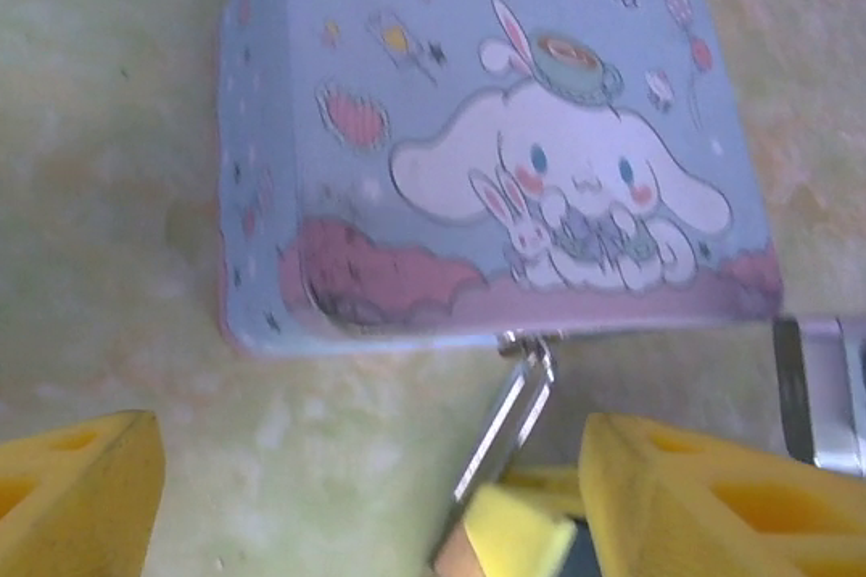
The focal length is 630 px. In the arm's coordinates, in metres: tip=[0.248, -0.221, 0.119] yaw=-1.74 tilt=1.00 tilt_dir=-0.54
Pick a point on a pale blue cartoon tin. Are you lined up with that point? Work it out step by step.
Pale blue cartoon tin: pixel (493, 62)
Going straight down, the gripper lands at: (192, 430)
Offset right in the picture ≈ 0.051 m
Offset up in the picture ≈ 0.094 m
Picture right, in the arm's axes = (cos(yaw), sin(yaw)) = (cos(-1.74), sin(-1.74)) = (-0.168, -0.986)
Picture up, in the arm's axes = (-sin(yaw), cos(yaw)) = (0.986, -0.168)
Move = offset right * picture right + offset up * picture up = 0.051 * (-0.168, -0.986) + 0.094 * (0.986, -0.168) = (0.084, -0.066) m
New position = tip + move = (0.248, -0.221) + (0.084, -0.066) = (0.332, -0.287) m
Length of the move = sqrt(0.084^2 + (-0.066)^2) = 0.107 m
Lined up (within 0.02 m)? 0.107 >= 0.02, so no
